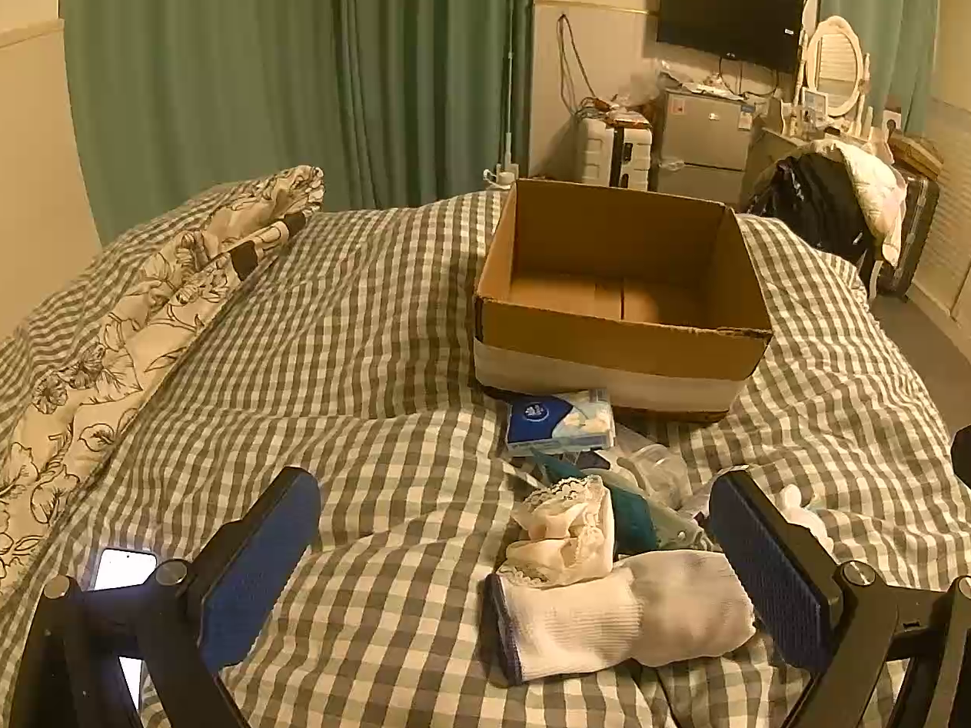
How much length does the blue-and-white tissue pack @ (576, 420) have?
7.3 cm
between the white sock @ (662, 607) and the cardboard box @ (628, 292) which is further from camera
The cardboard box
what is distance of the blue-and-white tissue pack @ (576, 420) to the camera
31.3 cm
